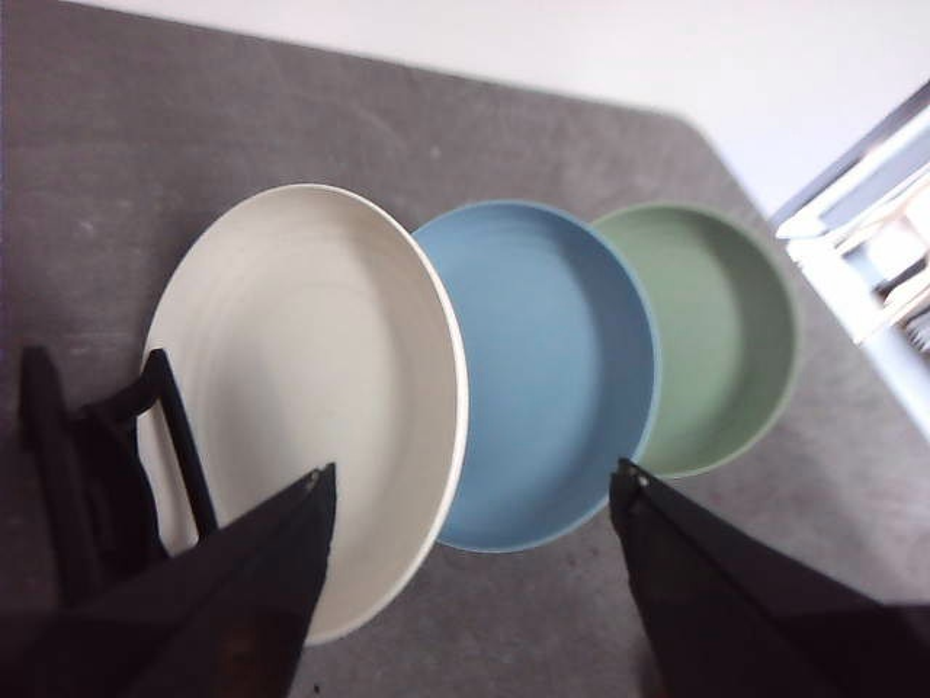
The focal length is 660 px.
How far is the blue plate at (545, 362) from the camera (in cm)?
36.8
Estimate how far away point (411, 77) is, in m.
0.698
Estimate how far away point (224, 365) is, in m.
0.344
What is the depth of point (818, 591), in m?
0.083
